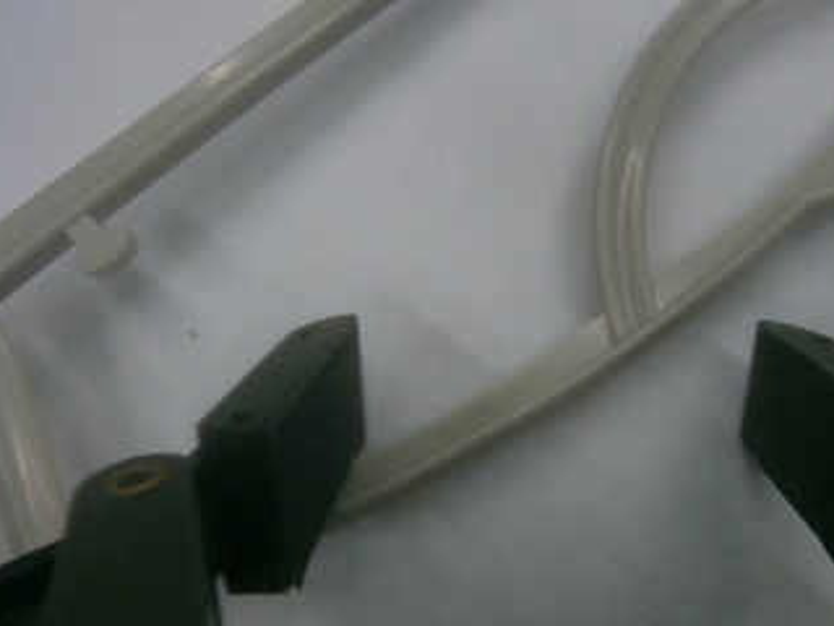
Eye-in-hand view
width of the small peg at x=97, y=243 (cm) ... 1.1
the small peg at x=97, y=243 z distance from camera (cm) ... 10.8
